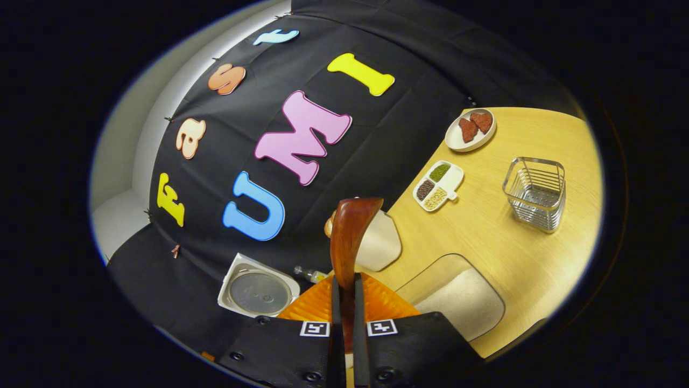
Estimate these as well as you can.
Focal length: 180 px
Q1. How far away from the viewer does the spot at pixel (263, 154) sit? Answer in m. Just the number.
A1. 0.648

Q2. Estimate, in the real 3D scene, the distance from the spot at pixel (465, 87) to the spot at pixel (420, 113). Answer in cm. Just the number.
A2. 35.8

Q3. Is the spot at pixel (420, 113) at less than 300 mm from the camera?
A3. No.

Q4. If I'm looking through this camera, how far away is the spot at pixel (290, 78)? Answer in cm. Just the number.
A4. 54.0

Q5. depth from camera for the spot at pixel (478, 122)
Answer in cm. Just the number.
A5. 35.3

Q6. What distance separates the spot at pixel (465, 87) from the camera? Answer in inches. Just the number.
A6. 20.4

